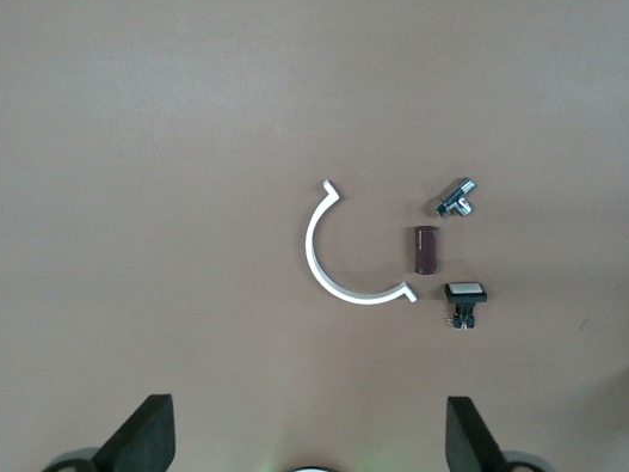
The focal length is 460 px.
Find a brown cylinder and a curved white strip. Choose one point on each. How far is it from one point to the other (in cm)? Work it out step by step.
Brown cylinder: at (424, 233), depth ≈ 60.4 cm
Curved white strip: at (347, 295), depth ≈ 63.2 cm
Difference across the image ≈ 13.0 cm
Depth difference = 63.2 - 60.4 = 2.8 cm
Straight-line distance = √(difference across the image² + depth difference²) = √(13.0² + 2.8²) = 13.3 cm
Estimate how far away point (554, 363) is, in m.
0.664
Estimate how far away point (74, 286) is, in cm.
66.5
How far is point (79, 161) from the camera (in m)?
0.623
